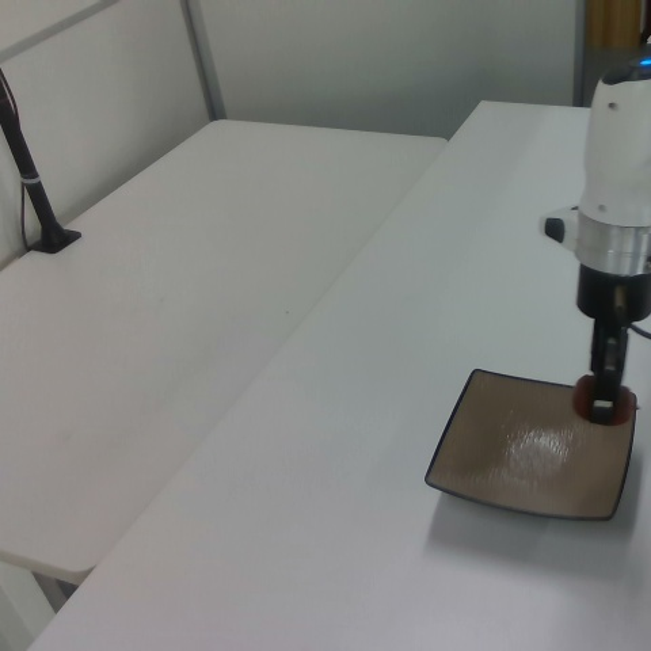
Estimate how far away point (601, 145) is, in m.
0.705
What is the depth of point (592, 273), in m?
0.774
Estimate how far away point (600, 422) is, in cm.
85.6
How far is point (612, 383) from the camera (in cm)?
78.6
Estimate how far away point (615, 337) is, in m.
0.786
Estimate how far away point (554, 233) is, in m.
0.806
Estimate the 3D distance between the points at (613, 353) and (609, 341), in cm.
1.4
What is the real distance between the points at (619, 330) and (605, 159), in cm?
16.7
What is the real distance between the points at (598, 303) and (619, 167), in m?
0.135
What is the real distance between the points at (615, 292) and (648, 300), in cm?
3.7
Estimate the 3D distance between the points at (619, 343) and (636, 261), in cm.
8.7
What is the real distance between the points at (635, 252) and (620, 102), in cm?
13.3
